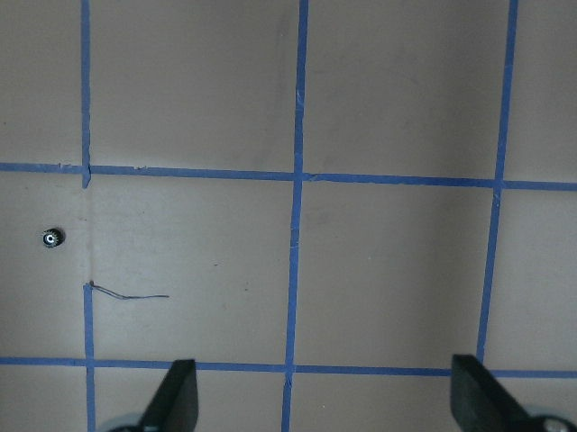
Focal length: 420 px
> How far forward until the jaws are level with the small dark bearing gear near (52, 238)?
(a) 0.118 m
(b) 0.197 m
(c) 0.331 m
c
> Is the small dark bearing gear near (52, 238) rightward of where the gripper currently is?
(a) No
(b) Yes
a
